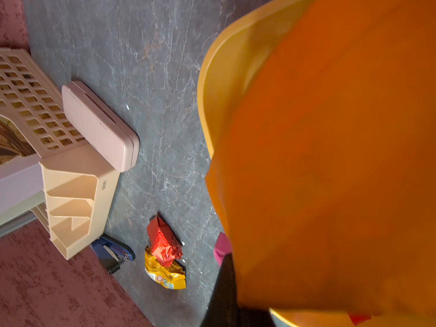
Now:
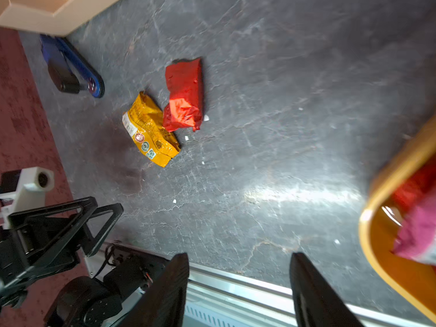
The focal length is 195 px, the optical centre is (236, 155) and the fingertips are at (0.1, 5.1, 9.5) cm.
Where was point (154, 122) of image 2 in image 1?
[160, 264]
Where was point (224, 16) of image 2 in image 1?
[152, 185]
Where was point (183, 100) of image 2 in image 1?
[159, 246]
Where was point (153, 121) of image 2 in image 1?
[159, 264]
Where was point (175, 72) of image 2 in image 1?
[150, 229]
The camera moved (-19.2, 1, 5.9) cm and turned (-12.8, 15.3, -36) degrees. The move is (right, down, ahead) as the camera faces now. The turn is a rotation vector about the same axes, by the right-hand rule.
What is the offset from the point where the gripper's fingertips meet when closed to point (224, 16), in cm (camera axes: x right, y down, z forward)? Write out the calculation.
Same point in image 1: (152, 185)
Lens distortion: small
Corrected for the turn = (152, 185) rotated by (12.8, -15.3, 36) degrees = (93, 61)
Parallax in x = 93 - 224 = -131 px
Pixels from centre = 93 - 236 = -143 px
Depth = (focal length * move right - pixels from centre * move ahead) / parallax = (195 * (-19.2) - (-143) * 5.9) / (-131) = (-3744 - (-843.7)) / (-131) = -2900.3 / (-131) = 22.1 cm
Right of the camera ≈ -1.3 cm
Down from the camera ≈ -14.7 cm
From the fingertips = (right, down, depth) - fingertips = (-1.3, -14.7, 22.1) - (0.1, 5.1, 9.5) = (-1.4, -19.8, 12.6) cm
Between the fingers? no
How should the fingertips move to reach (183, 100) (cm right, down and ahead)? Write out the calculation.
Same point in image 1: (159, 246)
Lens distortion: small
Corrected for the turn = (159, 246) rotated by (12.8, -15.3, 36) degrees = (66, 125)
Parallax in x = 66 - 183 = -117 px
Pixels from centre = 66 - 236 = -170 px
Depth = (focal length * move right - pixels from centre * move ahead) / parallax = (195 * (-19.2) - (-170) * 5.9) / (-117) = (-3744 - (-1003)) / (-117) = -2741 / (-117) = 23.4 cm
Right of the camera ≈ -6.3 cm
Down from the camera ≈ -6.2 cm
From the fingertips = (right, down, depth) - fingertips = (-6.3, -6.2, 23.4) - (0.1, 5.1, 9.5) = (-6.4, -11.3, 13.9) cm
Between the fingers? no
